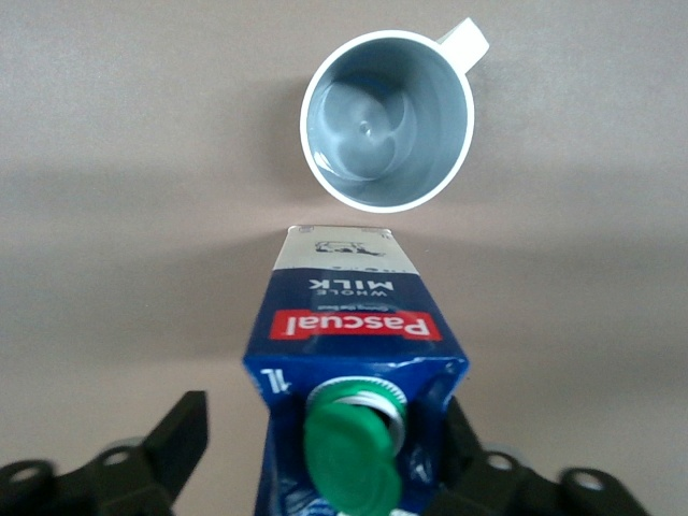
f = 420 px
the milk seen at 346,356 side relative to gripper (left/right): Right.
